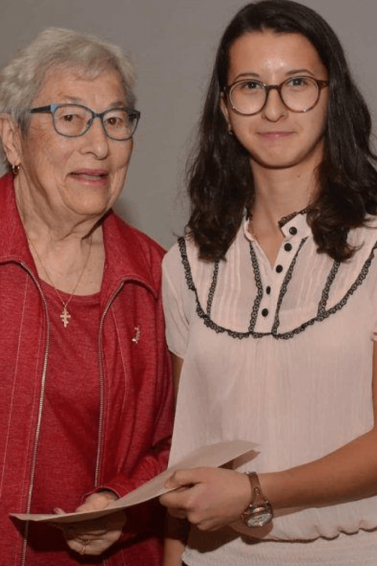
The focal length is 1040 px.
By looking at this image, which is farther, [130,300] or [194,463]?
[130,300]

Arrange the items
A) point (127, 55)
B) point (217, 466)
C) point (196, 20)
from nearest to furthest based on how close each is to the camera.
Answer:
point (217, 466), point (127, 55), point (196, 20)

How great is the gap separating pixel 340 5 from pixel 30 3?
975 mm

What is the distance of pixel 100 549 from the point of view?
2.29m

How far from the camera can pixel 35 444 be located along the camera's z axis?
2246mm

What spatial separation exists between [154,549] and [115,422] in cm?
35

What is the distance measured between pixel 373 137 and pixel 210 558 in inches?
53.8

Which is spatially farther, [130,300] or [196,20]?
[196,20]

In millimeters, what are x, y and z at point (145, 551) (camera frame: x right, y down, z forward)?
(-102, 631, 2449)

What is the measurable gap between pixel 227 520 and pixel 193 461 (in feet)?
0.43

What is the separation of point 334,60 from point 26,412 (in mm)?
984

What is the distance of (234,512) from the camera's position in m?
2.01

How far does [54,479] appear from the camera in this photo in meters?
2.27

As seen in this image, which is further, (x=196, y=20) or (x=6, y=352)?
(x=196, y=20)

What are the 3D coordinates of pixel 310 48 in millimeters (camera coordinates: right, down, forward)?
(247, -474, 2108)

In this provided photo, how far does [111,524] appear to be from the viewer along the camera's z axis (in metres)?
2.31

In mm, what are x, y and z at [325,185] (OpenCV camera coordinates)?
(282, -201, 2148)

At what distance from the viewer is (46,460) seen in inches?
89.2

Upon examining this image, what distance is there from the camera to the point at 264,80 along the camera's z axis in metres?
2.09

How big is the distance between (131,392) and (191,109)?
3.84ft

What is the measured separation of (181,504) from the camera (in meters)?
2.01

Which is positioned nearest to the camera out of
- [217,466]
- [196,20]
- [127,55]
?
[217,466]

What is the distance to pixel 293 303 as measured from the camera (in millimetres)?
2122
